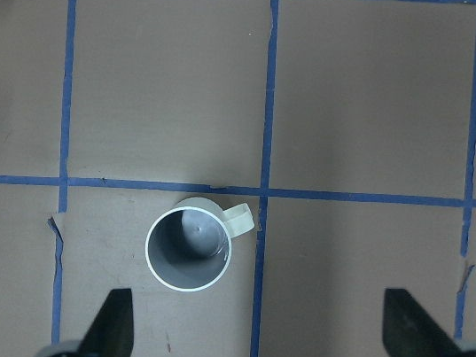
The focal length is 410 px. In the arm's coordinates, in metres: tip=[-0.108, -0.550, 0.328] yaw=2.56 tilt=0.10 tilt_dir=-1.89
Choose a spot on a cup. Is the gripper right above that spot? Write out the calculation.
Cup: at (188, 240)
Going straight down, the gripper lands at: (241, 196)
Offset right in the picture: about -0.064 m
Offset up in the picture: about -0.053 m
Picture right, in the arm's axes = (cos(yaw), sin(yaw)) = (cos(2.56), sin(2.56)) = (-0.836, 0.549)
Picture up, in the arm's axes = (-sin(yaw), cos(yaw)) = (-0.549, -0.836)
Move = offset right * picture right + offset up * picture up = -0.064 * (-0.836, 0.549) + (-0.053) * (-0.549, -0.836) = (0.083, 0.009) m
New position = tip + move = (-0.108, -0.550) + (0.083, 0.009) = (-0.025, -0.541) m
Distance to move = sqrt(0.083^2 + 0.009^2) = 0.083 m
Lined up (within 0.02 m)? 0.083 >= 0.02, so no
